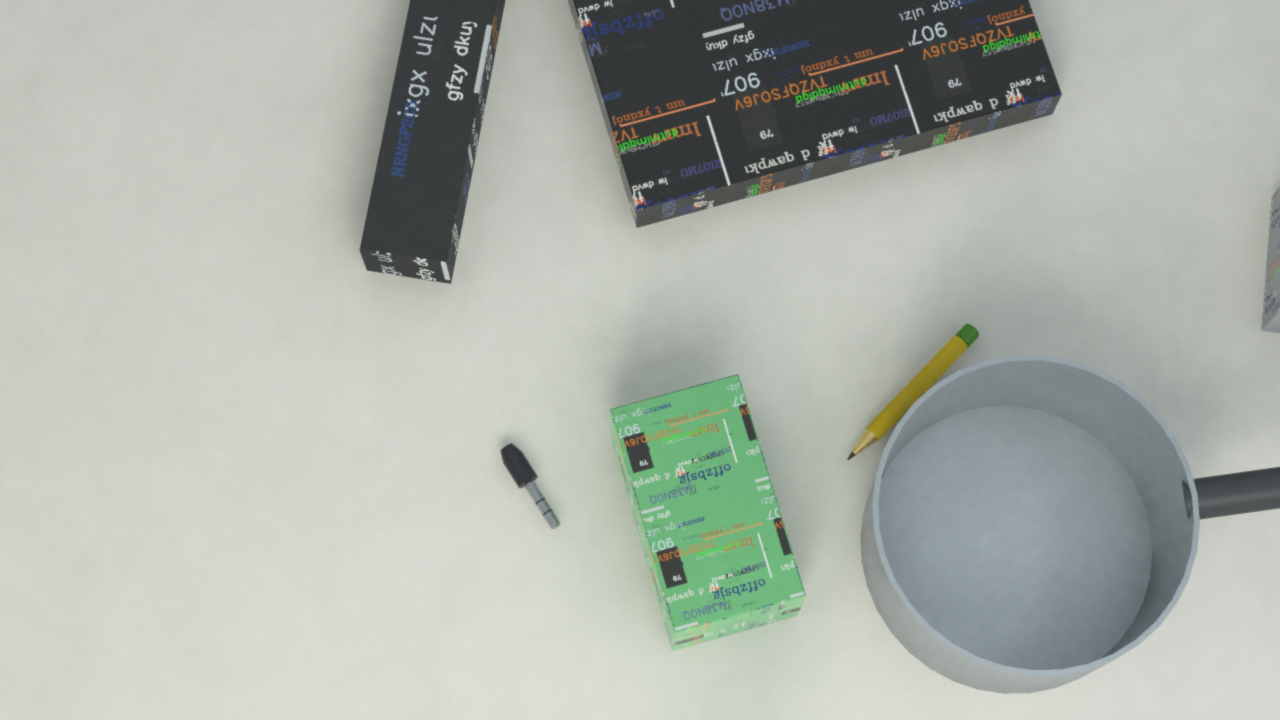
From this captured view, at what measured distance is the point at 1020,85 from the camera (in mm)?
1371

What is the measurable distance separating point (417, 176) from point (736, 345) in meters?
0.204

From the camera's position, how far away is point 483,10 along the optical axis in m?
1.374

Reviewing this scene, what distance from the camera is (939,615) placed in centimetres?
132.2

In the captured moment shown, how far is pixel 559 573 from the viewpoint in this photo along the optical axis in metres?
1.332

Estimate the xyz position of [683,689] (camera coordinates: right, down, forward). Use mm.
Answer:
(24, 181, 1315)

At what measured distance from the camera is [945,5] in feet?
4.538

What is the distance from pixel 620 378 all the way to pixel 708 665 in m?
0.170

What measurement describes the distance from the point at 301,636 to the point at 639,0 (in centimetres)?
41.0

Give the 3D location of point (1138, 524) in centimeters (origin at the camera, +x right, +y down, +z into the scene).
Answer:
(27.8, 9.2, 133.6)

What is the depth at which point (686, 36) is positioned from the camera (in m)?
1.378

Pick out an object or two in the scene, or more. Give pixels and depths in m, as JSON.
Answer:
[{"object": "plug", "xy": [527, 481], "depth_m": 1.335}, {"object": "pot", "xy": [1036, 523], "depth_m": 1.336}]

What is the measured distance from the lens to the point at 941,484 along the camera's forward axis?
4.401ft

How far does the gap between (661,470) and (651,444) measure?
0.60 inches

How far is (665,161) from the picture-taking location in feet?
4.456
